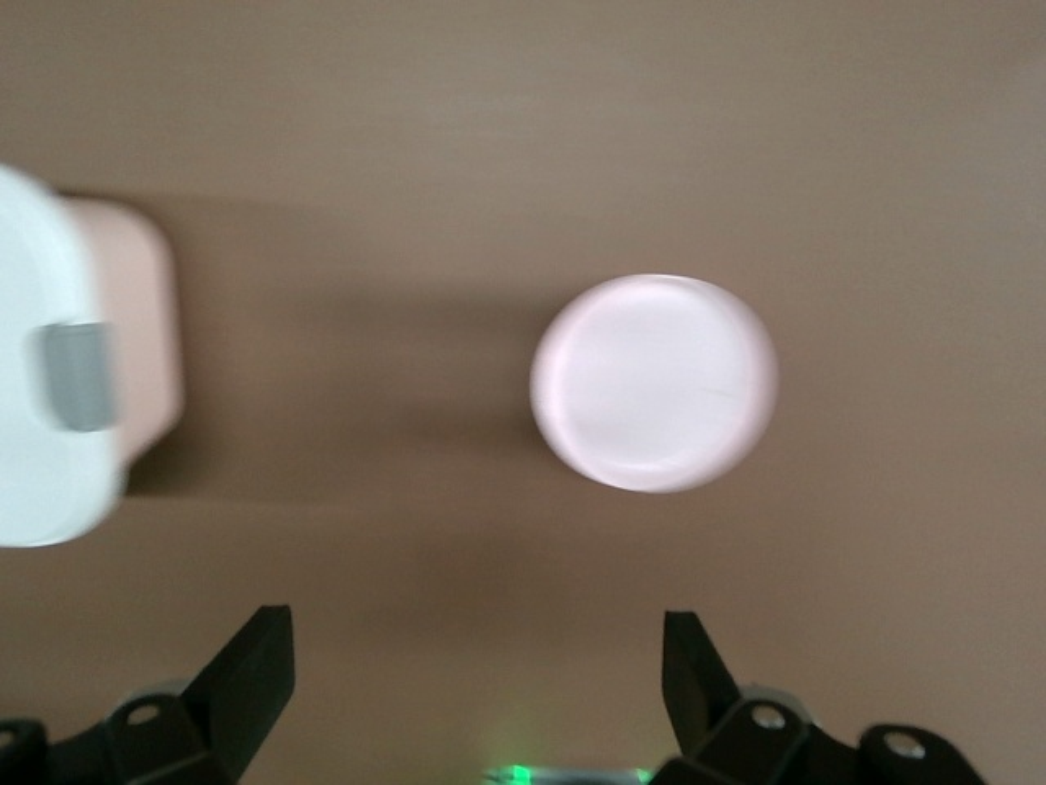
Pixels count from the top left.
(1) Out of the box and the pink plate, which one is the farther away? Reply in plain English.
Solution: The pink plate is more distant.
